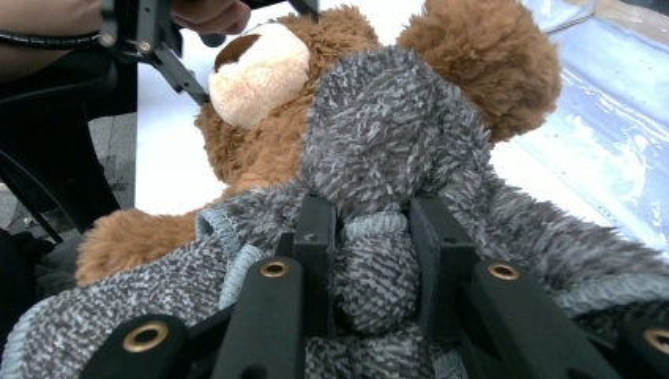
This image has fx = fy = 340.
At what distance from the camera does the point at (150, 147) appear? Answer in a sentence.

The point at (150, 147) sits about 32.0 cm away.

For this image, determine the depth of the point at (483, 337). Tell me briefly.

6.2 cm.

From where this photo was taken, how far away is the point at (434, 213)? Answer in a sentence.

It's roughly 8.1 cm from the lens.

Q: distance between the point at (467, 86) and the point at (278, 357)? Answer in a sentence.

The distance is about 13.2 cm.

